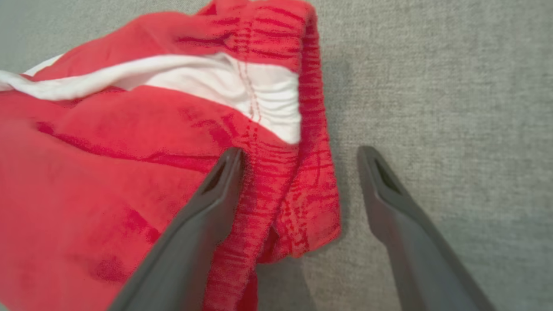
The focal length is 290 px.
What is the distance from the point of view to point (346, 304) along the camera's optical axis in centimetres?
9.1

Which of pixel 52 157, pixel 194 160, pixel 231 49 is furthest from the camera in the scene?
pixel 52 157

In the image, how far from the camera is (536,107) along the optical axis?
7.7cm

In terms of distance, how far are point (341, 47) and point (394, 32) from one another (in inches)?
0.77

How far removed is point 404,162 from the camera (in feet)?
0.296

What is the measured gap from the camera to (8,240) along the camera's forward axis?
0.494 ft

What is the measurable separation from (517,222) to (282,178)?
0.221 feet

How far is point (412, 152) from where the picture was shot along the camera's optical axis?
0.294ft

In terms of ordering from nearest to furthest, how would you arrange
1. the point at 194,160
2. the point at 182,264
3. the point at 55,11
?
the point at 182,264 → the point at 194,160 → the point at 55,11

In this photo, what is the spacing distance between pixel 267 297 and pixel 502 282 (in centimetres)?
7.0

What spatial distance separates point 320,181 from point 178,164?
58 millimetres

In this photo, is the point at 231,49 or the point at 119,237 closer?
the point at 231,49

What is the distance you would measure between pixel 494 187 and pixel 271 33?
0.255 feet

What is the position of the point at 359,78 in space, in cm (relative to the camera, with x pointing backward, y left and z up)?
(-10.2, -3.0, 2.8)

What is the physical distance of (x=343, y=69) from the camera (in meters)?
0.105

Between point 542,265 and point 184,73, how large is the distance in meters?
0.125

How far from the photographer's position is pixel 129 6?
17.6cm

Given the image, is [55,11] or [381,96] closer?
[381,96]

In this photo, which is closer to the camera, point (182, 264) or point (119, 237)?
point (182, 264)

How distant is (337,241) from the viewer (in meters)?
0.097

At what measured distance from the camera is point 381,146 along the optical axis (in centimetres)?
9.4

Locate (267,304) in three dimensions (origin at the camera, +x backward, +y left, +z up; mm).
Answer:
(-103, 3, -51)

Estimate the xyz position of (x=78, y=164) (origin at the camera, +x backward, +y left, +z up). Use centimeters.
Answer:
(-13.1, 8.8, -0.4)
